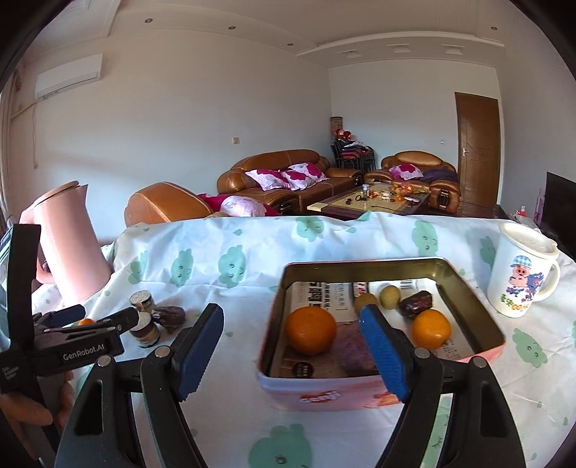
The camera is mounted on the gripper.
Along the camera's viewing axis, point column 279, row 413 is 0.14 m out.
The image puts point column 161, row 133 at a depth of 1.89 m.
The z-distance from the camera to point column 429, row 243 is 0.28 m.
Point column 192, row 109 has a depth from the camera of 2.07 m.
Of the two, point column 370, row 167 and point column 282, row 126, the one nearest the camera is point column 282, row 126.
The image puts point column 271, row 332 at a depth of 0.17 m.
